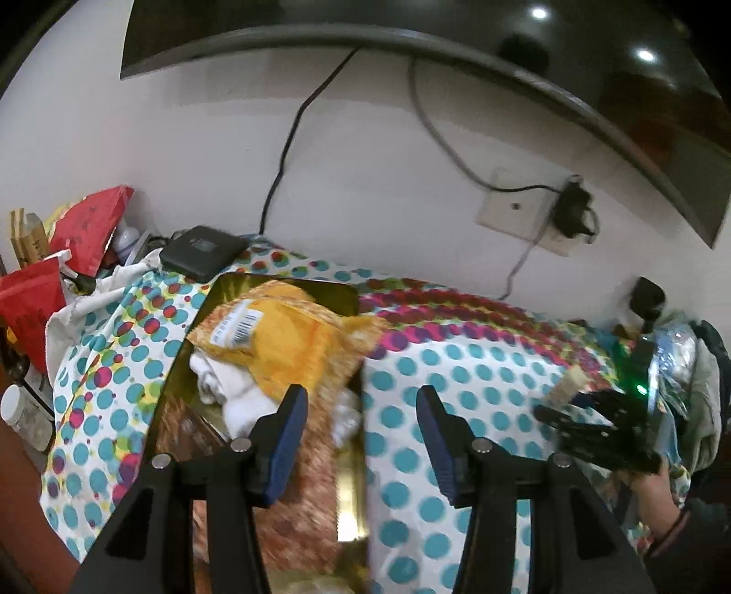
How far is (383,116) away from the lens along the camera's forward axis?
0.919 ft

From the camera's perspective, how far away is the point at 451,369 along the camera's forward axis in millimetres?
308

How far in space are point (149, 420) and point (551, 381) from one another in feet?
1.56

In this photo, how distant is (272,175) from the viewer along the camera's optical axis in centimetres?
34.9

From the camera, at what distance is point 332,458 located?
7.22 inches

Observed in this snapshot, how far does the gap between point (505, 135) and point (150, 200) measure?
0.58m

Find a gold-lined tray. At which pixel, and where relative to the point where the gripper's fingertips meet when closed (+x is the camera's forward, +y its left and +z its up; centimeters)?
[350,494], offset (3.9, 0.7, -9.2)

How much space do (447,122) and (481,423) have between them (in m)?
0.35

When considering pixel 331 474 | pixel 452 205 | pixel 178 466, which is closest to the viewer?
pixel 178 466

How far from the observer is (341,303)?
0.31 meters

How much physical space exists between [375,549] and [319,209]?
0.40m

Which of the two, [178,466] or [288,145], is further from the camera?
[288,145]

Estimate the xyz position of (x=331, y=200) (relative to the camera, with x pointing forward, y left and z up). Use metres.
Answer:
(0.367, 0.042, 0.160)

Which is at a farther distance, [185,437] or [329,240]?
[329,240]

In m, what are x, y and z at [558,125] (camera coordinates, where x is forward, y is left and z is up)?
(0.232, -0.258, 0.246)

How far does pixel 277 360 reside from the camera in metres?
0.19

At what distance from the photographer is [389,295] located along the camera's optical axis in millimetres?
389

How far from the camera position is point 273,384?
0.617 feet
